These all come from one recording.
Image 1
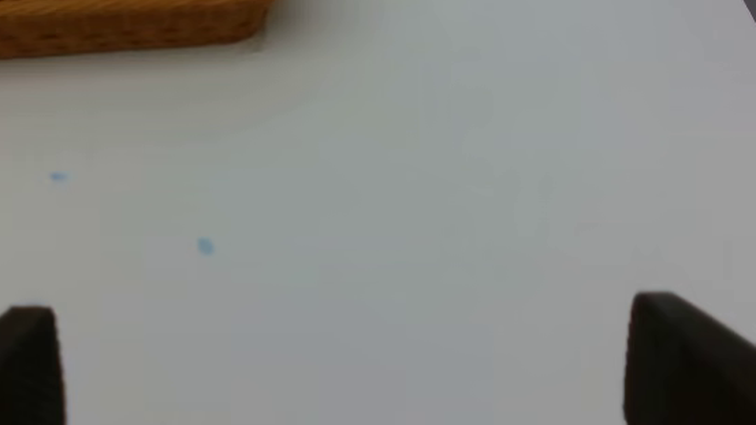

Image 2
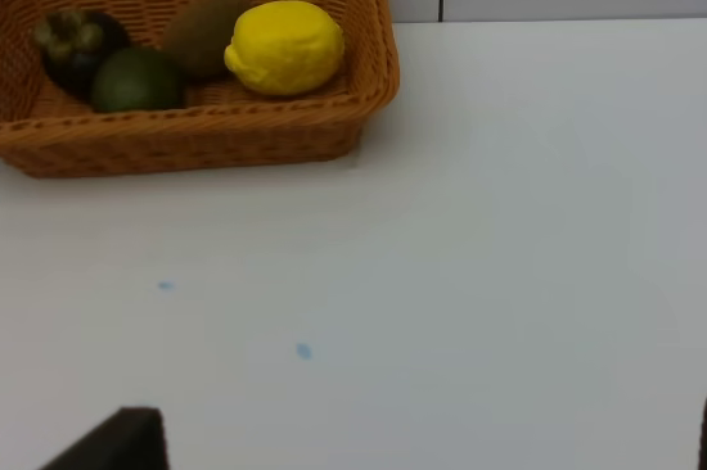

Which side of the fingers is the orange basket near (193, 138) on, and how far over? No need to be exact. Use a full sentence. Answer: The horizontal offset in the image from the tool tip to the orange basket near (193, 138) is 0.14m left.
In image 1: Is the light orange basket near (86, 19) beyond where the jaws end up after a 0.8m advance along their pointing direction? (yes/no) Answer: no
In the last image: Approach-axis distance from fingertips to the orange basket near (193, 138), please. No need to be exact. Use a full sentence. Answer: Ignoring sideways offset, the orange basket near (193, 138) is ahead of the fingertips along the approach axis by 0.39m.
